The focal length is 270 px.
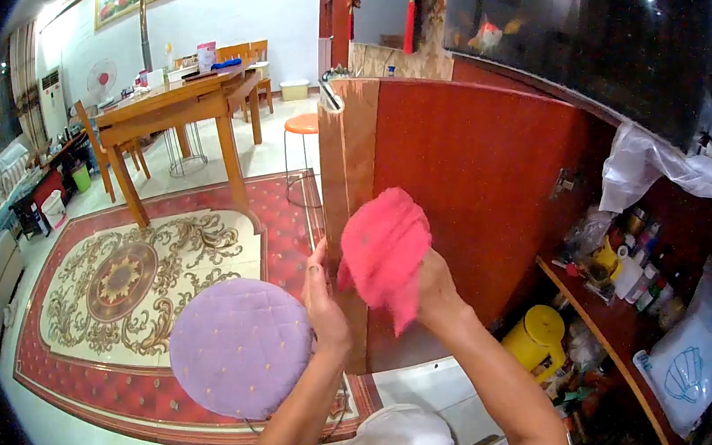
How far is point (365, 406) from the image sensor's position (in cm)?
66.4

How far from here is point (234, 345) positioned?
15.66 inches

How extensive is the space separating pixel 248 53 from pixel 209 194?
5.136ft

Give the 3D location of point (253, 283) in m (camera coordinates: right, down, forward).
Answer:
(-0.208, 0.123, 0.513)

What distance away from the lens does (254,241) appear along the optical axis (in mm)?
1184

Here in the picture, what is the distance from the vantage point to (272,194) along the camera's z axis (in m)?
1.432

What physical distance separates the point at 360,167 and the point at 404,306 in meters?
0.155

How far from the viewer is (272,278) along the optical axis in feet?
3.429

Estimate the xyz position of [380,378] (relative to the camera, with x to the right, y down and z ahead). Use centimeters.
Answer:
(6.1, 46.1, 71.2)

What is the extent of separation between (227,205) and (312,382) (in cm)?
125.5

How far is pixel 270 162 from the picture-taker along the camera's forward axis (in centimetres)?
181.2

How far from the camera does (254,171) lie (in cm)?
167.2

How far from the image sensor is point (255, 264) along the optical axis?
1.091 meters

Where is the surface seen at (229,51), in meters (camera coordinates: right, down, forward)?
(-1.177, -1.505, 1.906)

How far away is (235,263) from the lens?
107.8 centimetres

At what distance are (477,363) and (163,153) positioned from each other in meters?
2.084
